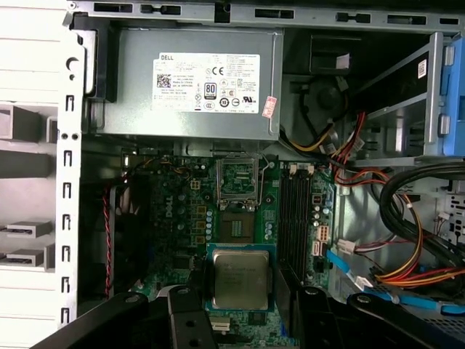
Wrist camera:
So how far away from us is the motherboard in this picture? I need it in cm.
35.5 cm.
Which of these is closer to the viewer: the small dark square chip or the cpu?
The cpu.
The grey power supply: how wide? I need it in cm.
7.8 cm.
